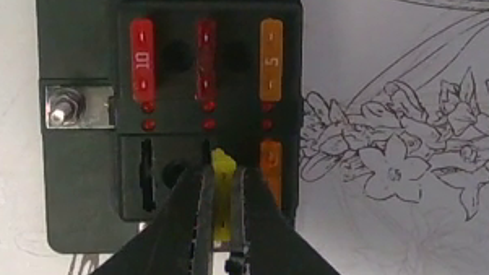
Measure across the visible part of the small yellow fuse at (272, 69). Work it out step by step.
Actual size: about 2.0 cm
Opposite edges: (272, 20), (272, 101)
Size in pixels = 101 - 20 = 81 px
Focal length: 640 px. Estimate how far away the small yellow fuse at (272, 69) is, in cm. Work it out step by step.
Depth = focal length * actual size / size in pixels = 640 * 2.0 / 81 = 15.8 cm
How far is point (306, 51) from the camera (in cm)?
17.9
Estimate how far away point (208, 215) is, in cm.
11.1
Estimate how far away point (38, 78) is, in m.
0.177
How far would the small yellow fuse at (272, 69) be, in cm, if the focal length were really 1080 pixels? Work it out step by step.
Depth = focal length * actual size / size in pixels = 1080 * 2.0 / 81 = 26.7 cm
